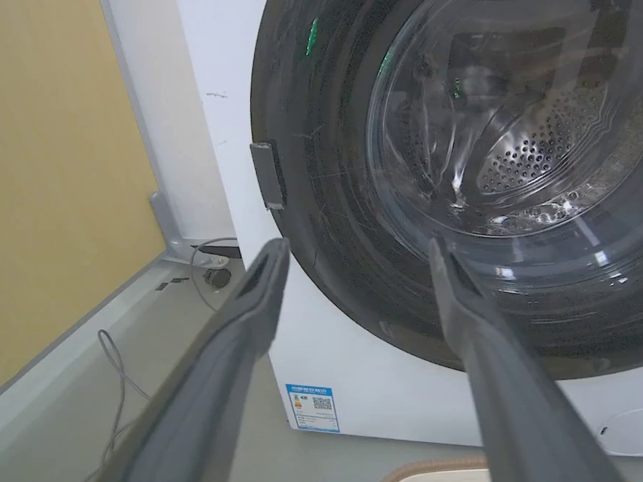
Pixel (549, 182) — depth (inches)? 13.1 inches
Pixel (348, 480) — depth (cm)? 52.1 centimeters
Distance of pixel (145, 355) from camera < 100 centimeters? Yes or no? yes
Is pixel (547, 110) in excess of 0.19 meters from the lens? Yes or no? yes
